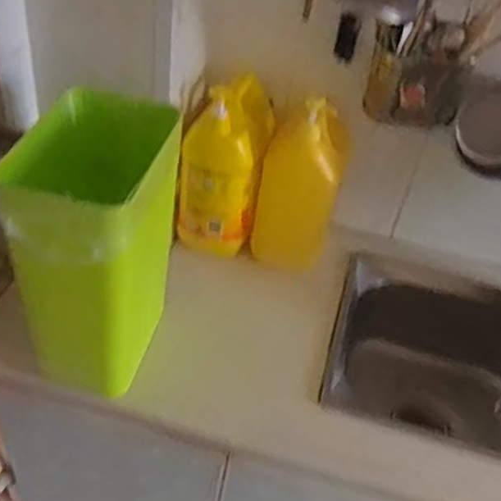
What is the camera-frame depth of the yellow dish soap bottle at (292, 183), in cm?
106.0
